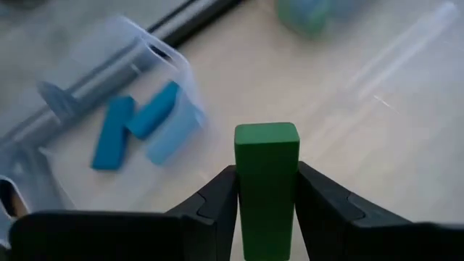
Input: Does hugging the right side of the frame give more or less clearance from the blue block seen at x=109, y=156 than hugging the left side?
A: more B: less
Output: A
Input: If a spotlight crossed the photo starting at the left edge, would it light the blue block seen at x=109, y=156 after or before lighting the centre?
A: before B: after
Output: A
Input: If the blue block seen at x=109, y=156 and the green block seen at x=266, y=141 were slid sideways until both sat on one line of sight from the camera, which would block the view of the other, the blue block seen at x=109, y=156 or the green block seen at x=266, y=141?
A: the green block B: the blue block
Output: A
